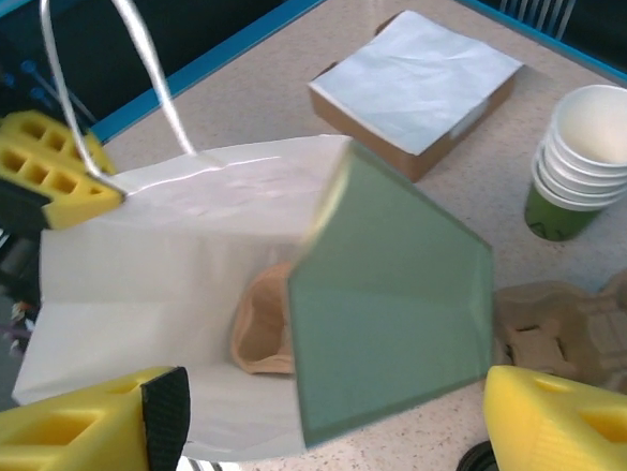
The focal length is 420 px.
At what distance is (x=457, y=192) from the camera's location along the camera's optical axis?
0.536 m

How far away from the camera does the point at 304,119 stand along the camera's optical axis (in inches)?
25.61

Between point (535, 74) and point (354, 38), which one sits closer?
point (535, 74)

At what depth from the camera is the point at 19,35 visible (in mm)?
611

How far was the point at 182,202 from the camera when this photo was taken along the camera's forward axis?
0.809 feet

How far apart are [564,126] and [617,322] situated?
177mm

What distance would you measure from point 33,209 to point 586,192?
0.416m

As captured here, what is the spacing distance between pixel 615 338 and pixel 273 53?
2.162ft

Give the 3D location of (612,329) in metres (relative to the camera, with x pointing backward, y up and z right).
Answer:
(-0.337, -0.078, 0.247)

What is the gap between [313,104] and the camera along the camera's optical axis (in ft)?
2.081

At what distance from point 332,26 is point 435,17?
18.0cm

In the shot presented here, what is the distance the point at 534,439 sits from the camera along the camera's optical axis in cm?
7.0

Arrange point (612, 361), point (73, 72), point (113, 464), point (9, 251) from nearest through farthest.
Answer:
point (113, 464), point (612, 361), point (9, 251), point (73, 72)

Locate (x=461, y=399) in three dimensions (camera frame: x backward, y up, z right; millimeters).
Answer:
(-424, -168, 151)

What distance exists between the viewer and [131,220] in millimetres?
259

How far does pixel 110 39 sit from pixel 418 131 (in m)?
0.526

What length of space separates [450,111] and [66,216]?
1.487 feet

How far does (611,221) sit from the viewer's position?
1.567 feet

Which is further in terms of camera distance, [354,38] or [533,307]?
[354,38]

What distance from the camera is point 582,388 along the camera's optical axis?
0.244 feet

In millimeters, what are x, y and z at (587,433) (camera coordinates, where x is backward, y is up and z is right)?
(-60, -29, 40)

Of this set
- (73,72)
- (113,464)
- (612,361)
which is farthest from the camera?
(73,72)

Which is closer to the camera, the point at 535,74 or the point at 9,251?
the point at 9,251
